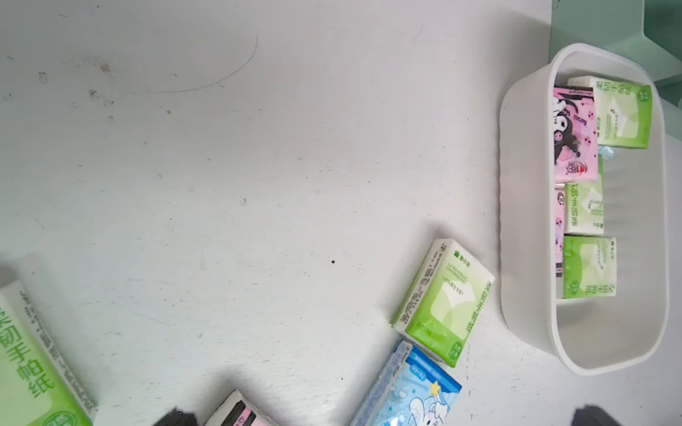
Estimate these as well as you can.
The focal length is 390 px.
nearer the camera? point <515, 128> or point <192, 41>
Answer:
Point <192, 41>
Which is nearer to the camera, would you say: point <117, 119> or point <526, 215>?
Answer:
Point <117, 119>
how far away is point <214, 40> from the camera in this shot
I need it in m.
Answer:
0.251 m
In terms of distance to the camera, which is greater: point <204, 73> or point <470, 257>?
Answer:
Point <470, 257>
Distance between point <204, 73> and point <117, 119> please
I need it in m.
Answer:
0.053 m
